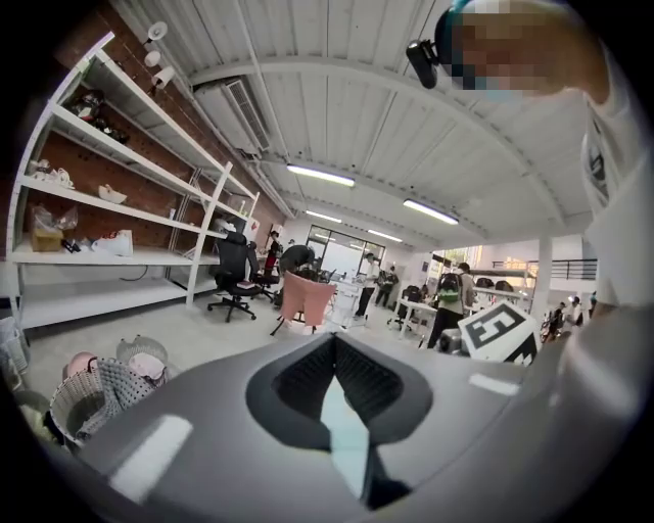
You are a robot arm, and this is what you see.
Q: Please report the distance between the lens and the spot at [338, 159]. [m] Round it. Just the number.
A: 2.4
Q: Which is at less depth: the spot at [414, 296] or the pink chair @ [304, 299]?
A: pink chair @ [304, 299]
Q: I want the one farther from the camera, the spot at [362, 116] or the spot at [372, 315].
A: spot at [372, 315]
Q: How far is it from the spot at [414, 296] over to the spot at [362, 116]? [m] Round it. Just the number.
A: 3.4
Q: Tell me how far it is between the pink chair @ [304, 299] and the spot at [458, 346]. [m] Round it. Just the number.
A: 1.6
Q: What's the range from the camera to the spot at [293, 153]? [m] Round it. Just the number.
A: 2.5
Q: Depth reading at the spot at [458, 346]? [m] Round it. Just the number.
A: 0.1
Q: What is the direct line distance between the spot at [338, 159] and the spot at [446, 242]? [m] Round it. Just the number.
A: 3.8
